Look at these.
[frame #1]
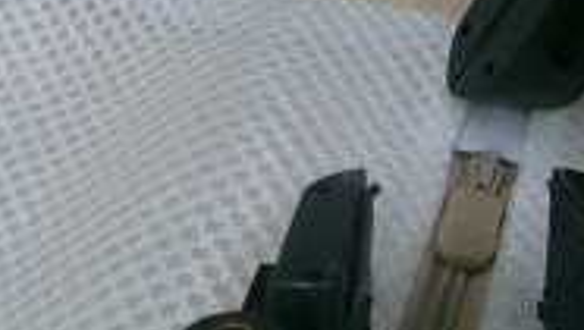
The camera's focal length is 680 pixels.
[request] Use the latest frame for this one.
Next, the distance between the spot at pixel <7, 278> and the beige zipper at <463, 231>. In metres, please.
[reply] 0.075 m
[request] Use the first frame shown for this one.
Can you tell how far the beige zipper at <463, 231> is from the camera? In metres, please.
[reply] 0.115 m
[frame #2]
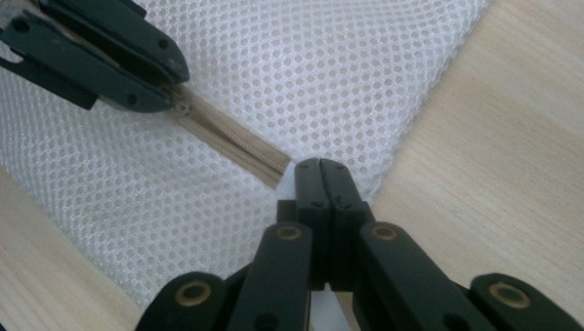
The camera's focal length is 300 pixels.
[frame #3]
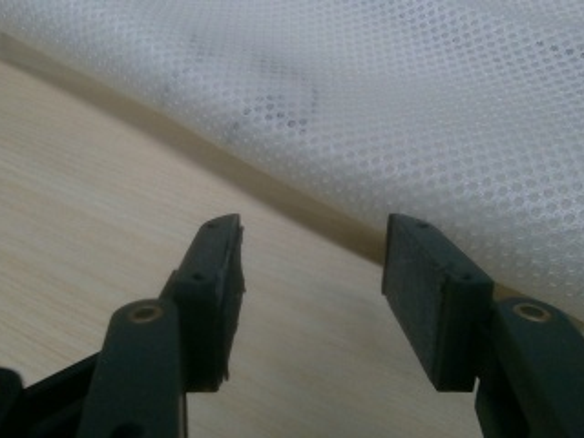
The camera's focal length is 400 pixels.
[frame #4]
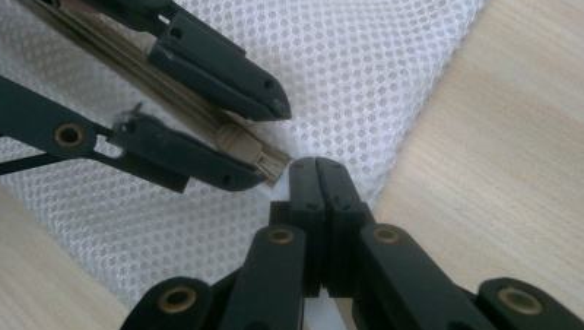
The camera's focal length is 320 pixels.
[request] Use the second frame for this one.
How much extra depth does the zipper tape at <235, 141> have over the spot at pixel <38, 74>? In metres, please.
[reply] 0.040 m
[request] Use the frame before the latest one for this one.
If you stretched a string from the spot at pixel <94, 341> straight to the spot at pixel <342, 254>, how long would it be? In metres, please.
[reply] 0.099 m
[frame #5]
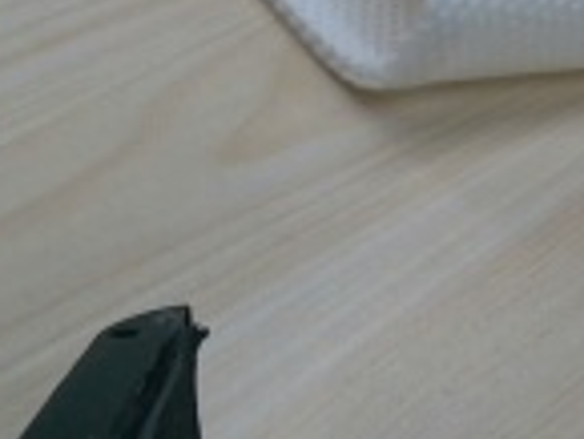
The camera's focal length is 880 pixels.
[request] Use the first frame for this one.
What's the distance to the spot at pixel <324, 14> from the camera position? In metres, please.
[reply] 0.153 m
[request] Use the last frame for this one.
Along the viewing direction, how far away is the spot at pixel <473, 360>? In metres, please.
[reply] 0.172 m
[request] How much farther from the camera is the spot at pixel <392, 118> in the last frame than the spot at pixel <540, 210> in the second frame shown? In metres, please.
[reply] 0.111 m
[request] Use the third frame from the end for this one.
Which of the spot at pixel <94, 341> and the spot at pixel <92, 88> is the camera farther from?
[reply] the spot at pixel <92, 88>
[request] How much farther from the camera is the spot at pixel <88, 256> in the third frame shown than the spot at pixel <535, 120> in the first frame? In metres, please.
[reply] 0.029 m
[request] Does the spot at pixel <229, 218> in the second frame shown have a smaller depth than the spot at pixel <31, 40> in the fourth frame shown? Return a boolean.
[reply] true
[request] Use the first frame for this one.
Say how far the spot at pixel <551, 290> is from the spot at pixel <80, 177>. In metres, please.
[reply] 0.085 m
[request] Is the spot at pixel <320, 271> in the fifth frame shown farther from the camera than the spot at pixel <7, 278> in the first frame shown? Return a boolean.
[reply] true
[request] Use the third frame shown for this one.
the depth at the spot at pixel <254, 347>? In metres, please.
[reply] 0.142 m
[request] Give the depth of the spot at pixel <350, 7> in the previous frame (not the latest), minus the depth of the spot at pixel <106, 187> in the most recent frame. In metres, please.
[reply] -0.064 m
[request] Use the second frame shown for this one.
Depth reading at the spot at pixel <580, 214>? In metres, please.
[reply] 0.105 m
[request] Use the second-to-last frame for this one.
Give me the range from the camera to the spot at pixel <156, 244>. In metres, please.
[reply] 0.115 m
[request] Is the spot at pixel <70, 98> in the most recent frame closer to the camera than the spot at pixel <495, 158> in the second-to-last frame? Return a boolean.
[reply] false
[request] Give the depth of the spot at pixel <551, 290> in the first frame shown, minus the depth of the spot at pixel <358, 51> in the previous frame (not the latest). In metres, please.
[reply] -0.031 m
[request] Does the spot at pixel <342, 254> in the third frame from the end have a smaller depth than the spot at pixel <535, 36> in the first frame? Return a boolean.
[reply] false
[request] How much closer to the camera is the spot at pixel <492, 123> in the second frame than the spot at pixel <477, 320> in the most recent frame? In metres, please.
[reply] 0.066 m
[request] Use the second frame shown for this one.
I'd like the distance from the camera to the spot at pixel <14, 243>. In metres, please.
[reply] 0.128 m
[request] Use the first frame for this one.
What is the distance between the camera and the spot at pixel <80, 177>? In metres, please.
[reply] 0.130 m
